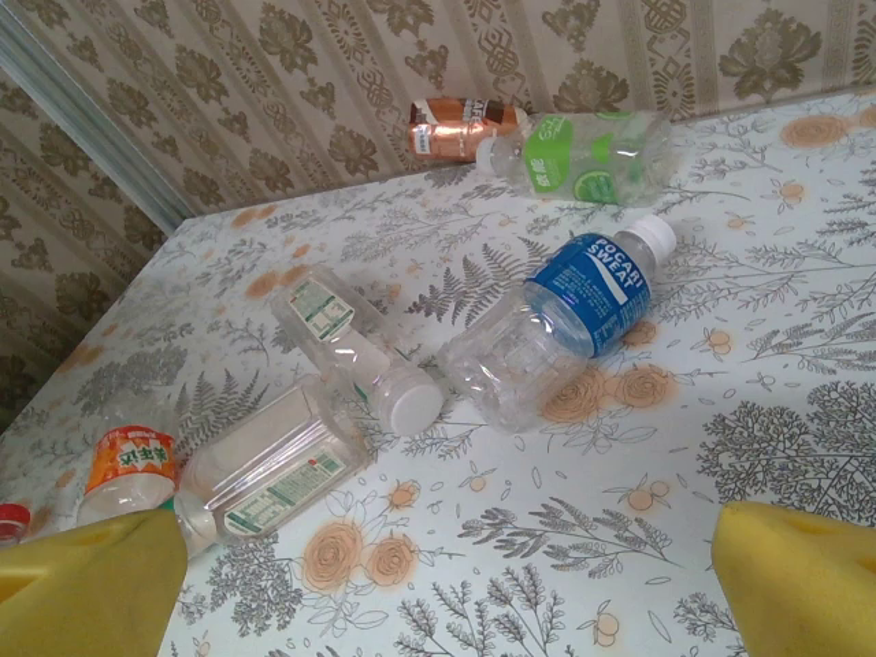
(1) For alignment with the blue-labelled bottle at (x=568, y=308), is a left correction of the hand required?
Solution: No
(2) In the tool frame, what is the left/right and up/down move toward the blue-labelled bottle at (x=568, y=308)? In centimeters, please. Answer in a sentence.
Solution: To line the gripper up with the blue-labelled bottle at (x=568, y=308) in its own frame, it should move 7 cm to the right and 4 cm down.
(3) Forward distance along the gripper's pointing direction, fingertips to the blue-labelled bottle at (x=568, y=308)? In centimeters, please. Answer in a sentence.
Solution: Counting only the direction the gripper points, the blue-labelled bottle at (x=568, y=308) is ahead of the jaw tips by 20 cm.
